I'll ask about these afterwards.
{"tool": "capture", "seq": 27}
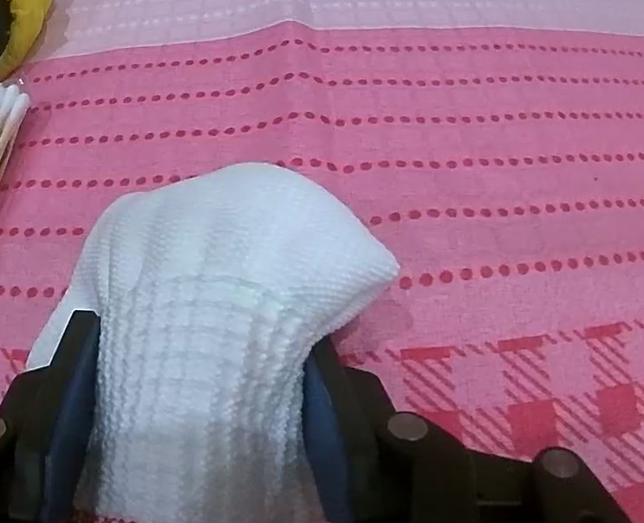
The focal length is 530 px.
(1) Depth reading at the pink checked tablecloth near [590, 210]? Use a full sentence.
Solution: The camera sees the pink checked tablecloth near [590, 210] at a depth of 147mm.
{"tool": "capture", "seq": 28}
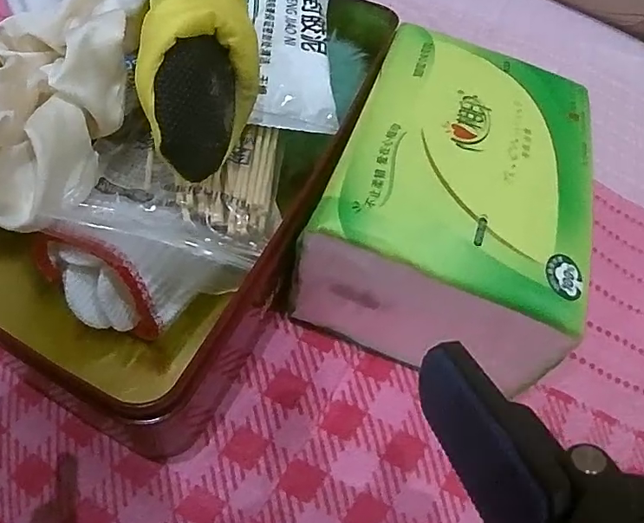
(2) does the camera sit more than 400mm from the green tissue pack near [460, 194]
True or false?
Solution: False.
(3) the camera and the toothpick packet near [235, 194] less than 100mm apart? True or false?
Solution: False.
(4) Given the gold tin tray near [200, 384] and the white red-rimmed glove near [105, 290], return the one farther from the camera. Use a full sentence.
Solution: Seen from the camera, of the gold tin tray near [200, 384] and the white red-rimmed glove near [105, 290] the further one is the white red-rimmed glove.
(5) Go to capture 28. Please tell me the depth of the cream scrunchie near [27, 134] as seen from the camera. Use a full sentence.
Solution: The cream scrunchie near [27, 134] is at a depth of 151mm.
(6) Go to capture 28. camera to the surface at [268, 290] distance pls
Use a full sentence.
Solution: The surface at [268, 290] sits 173mm from the camera.
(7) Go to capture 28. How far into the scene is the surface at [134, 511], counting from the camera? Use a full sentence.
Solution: The estimated depth of the surface at [134, 511] from the camera is 157mm.
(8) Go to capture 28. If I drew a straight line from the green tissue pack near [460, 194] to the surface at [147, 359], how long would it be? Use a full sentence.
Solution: Measured point to point, the green tissue pack near [460, 194] and the surface at [147, 359] are 124mm apart.
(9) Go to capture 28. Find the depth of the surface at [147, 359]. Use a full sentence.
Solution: The z-distance from the camera to the surface at [147, 359] is 187mm.
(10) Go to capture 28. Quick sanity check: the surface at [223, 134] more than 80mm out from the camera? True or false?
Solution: True.
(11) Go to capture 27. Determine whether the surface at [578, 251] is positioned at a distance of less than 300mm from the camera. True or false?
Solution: True.
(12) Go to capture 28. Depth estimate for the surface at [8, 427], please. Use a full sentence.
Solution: The z-distance from the camera to the surface at [8, 427] is 163mm.
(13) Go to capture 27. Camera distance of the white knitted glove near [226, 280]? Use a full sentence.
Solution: The range from the camera to the white knitted glove near [226, 280] is 99mm.
